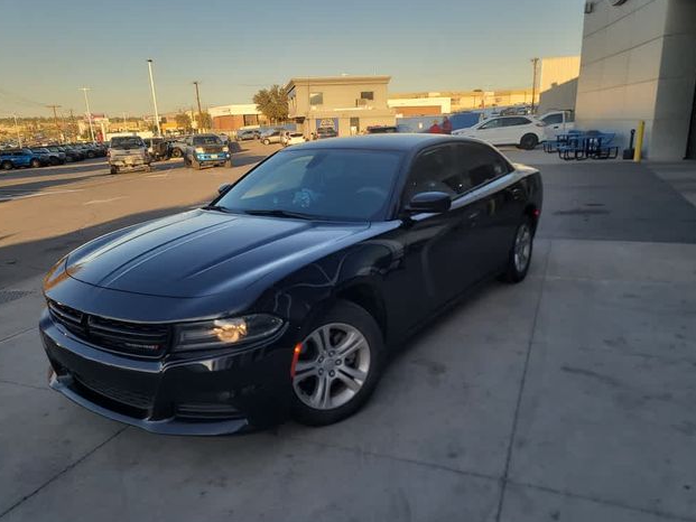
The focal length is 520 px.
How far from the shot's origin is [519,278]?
5.36 m

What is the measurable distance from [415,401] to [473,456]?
1.99ft

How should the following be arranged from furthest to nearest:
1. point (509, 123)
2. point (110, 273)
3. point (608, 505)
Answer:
point (509, 123), point (110, 273), point (608, 505)

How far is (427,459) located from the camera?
8.89ft

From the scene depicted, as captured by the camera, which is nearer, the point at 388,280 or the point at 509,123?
the point at 388,280

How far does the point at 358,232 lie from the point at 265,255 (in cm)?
64

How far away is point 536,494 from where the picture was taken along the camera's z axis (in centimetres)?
243

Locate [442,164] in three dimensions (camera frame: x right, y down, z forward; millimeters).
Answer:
(748, -770, 4168)

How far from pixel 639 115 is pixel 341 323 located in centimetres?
1860

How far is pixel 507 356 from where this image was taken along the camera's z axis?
381 cm

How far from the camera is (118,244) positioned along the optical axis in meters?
3.42

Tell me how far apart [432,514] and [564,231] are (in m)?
6.24

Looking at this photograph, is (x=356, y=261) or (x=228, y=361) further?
(x=356, y=261)

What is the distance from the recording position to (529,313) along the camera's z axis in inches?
182

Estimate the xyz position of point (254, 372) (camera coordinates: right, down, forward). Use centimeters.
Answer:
(-45, 54, 252)

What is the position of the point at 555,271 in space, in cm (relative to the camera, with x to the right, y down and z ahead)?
(229, 12, 580)

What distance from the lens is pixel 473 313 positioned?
15.2 feet

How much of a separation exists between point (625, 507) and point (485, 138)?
24353 mm

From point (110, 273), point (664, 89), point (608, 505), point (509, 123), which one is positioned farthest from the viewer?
point (509, 123)

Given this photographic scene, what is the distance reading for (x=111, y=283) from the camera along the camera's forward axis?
110 inches

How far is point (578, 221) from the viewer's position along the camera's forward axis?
837cm

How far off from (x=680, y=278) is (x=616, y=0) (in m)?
18.1

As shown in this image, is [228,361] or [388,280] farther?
[388,280]
